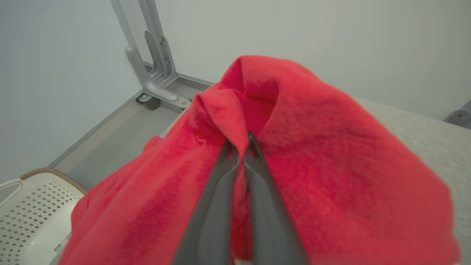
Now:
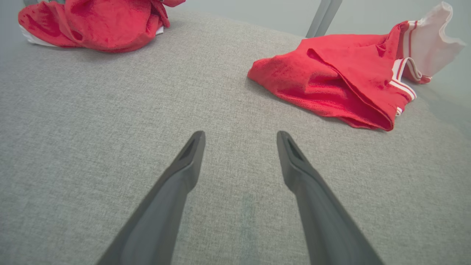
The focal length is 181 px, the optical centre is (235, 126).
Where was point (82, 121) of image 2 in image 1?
out of view
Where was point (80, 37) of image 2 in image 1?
out of view
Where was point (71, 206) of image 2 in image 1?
out of view
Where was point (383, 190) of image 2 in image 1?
out of view
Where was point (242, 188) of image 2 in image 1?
out of view
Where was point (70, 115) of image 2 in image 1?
out of view
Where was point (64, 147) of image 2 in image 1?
out of view
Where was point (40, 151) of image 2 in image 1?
out of view
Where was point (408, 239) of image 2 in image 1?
out of view
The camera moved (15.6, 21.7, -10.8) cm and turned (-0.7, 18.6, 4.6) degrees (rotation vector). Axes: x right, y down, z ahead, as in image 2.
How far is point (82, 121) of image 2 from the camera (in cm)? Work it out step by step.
Match in image 1: out of view, so can't triangulate
Depth by eye ~ 15.3 cm
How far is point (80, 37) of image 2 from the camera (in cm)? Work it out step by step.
Match in image 1: out of view, so can't triangulate
Depth by eye ~ 18.2 cm
